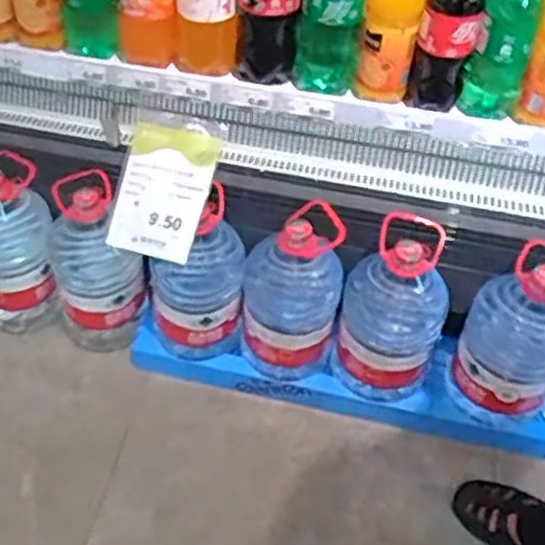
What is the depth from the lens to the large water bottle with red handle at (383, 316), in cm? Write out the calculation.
Opposite edges: (420, 215), (366, 397)
Real size parallel to the image plane ≈ 30.1 cm
Size in the image = √((420 - 366)² + (397 - 215)²) = 190 px
Focal length ≈ 780 px
Depth = focal length × real size / size in the image = 780 × 30.1 / 190 = 123.6 cm
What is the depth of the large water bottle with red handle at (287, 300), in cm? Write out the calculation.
Opposite edges: (307, 202), (295, 380)
Real size parallel to the image plane ≈ 29.3 cm
Size in the image = √((307 - 295)² + (380 - 202)²) = 178 px
Depth = focal length × real size / size in the image = 780 × 29.3 / 178 = 128.4 cm
